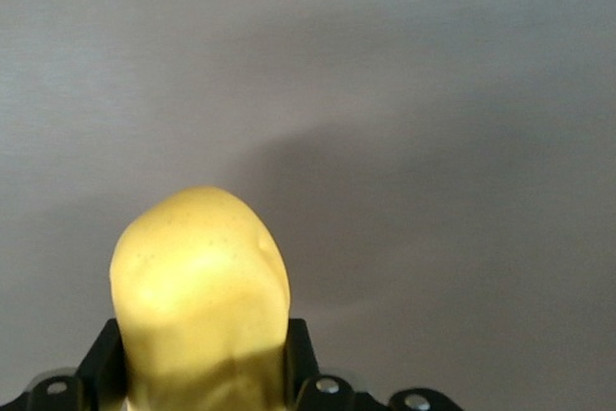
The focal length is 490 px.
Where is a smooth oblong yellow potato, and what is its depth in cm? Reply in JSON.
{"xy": [198, 272], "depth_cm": 13.2}
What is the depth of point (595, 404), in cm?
25.8
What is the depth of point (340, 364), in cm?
25.4
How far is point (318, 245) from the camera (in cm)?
24.1
